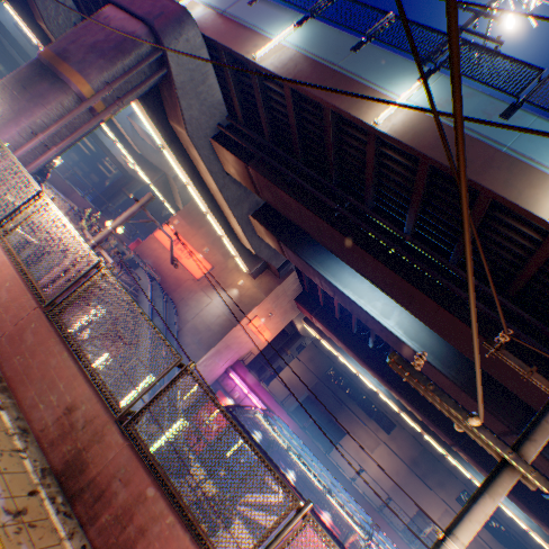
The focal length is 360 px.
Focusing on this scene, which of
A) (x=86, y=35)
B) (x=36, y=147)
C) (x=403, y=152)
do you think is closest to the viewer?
(x=403, y=152)

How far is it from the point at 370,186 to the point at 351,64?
11.6ft

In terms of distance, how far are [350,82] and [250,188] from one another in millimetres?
7316

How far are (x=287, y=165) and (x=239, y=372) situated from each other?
63.7 feet

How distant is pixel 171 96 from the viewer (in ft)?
48.4

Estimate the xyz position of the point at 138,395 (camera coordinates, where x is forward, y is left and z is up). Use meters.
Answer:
(5.18, 1.89, -1.73)

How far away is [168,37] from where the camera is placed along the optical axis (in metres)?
13.1

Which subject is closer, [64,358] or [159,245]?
[64,358]

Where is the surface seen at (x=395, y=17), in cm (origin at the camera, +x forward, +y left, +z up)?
(1139, -378, 787)

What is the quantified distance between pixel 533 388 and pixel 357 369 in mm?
22652

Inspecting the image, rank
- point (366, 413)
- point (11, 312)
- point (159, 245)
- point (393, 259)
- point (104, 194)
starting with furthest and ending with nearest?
1. point (104, 194)
2. point (366, 413)
3. point (159, 245)
4. point (393, 259)
5. point (11, 312)

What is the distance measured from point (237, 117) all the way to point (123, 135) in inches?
679

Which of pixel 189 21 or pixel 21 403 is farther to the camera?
pixel 189 21

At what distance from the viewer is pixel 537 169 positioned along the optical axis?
793cm

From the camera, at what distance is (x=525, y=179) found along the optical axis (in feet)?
25.8

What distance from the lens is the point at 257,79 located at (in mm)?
12871

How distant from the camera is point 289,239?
770 inches

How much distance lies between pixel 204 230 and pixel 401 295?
73.3ft

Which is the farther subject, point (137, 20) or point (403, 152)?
point (137, 20)

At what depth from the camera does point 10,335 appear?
6.28 metres

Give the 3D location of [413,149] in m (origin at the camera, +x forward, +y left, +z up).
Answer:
(9.06, -3.54, 3.15)

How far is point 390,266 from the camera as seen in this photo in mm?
11446

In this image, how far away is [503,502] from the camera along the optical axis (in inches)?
949
